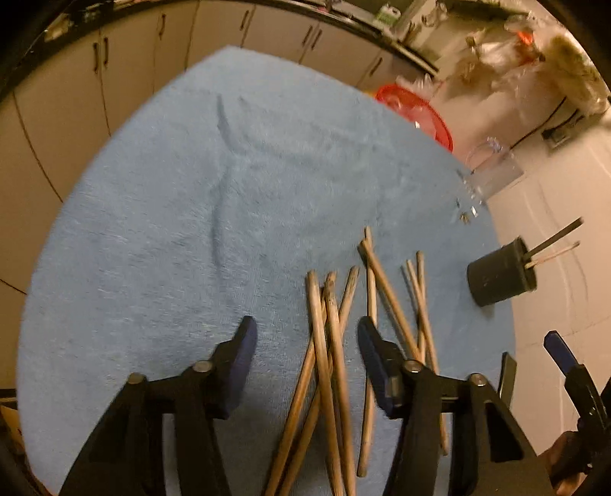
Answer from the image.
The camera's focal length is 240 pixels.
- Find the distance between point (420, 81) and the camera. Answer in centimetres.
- Approx. 78.6 cm.
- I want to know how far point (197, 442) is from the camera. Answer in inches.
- Approx. 1.7 in.
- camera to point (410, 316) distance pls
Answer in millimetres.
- Approx. 214 mm.
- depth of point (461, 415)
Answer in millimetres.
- Approx. 56 mm.
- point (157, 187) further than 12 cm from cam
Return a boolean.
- True
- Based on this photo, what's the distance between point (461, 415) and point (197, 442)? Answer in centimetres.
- Approx. 8.5 cm.
